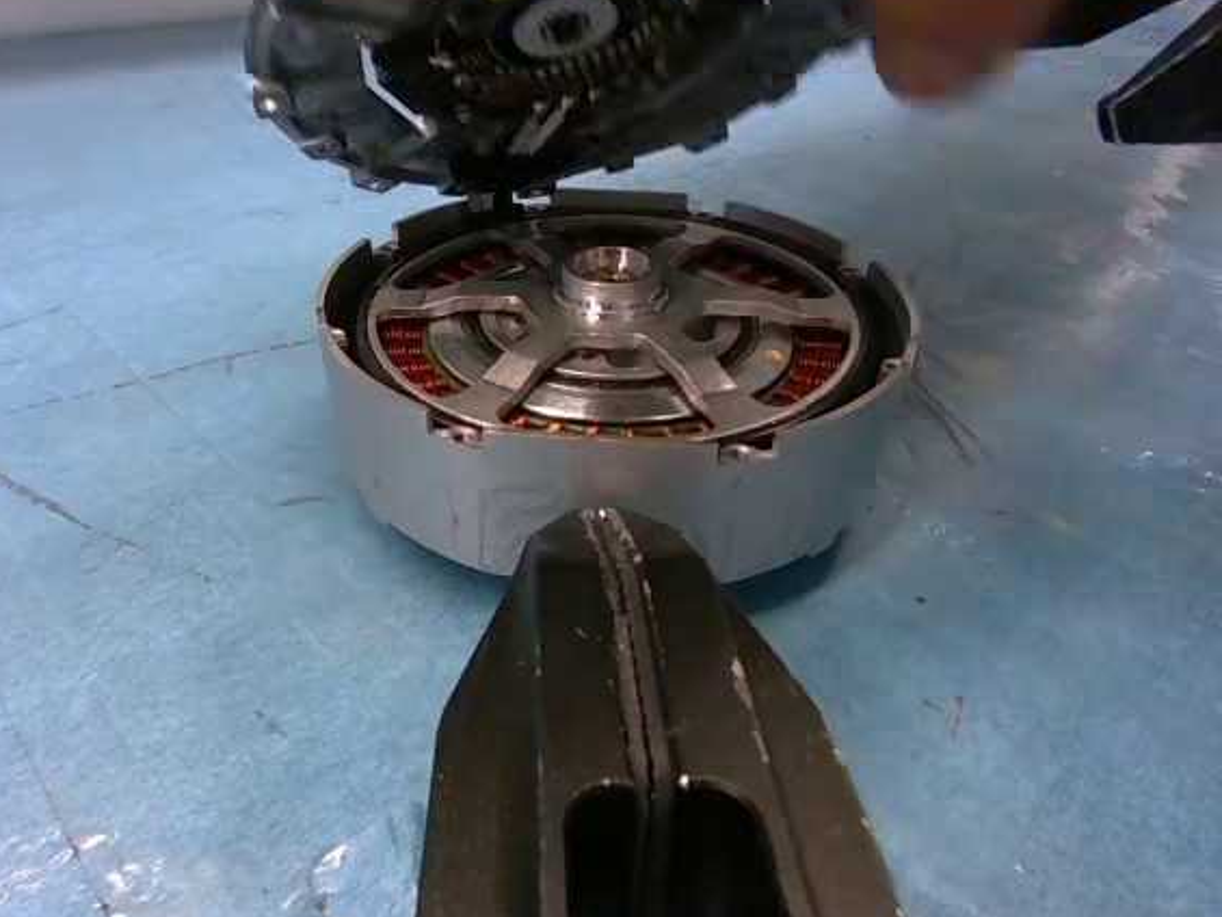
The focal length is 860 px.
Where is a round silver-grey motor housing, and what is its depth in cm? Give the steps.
Location: (537, 362)
Edge pixels: (327, 373), (899, 394)
Size in pixels = sqrt((899 - 327)**2 + (394 - 373)**2) = 572 px
Physical size ~ 7.9 cm
Depth = focal length * physical size / size in pixels = 860 * 7.9 / 572 = 11.9 cm
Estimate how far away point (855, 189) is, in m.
0.29
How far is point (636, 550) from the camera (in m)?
0.09
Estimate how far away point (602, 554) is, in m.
0.09
